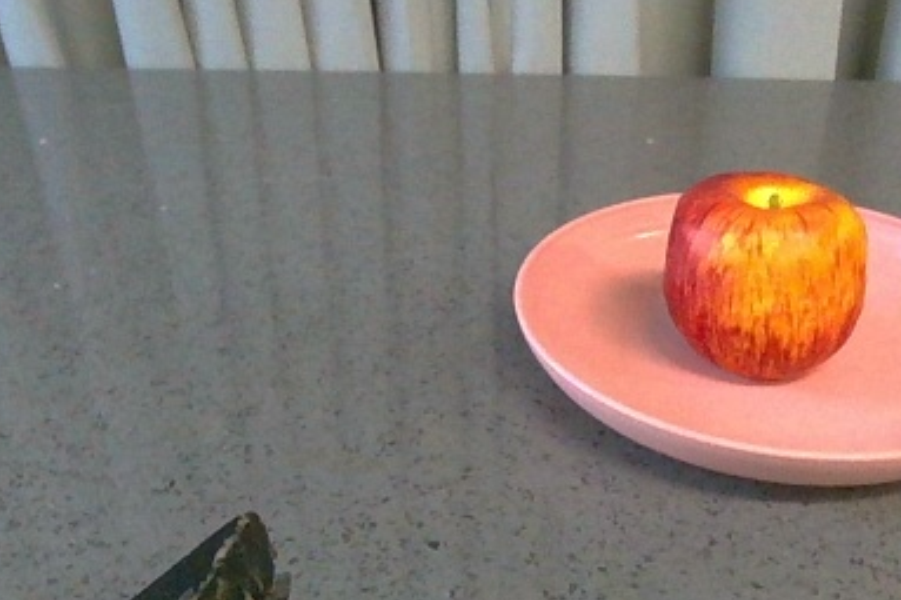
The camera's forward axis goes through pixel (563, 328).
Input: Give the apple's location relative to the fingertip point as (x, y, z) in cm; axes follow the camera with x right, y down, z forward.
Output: (5.5, -4.4, 19.8)
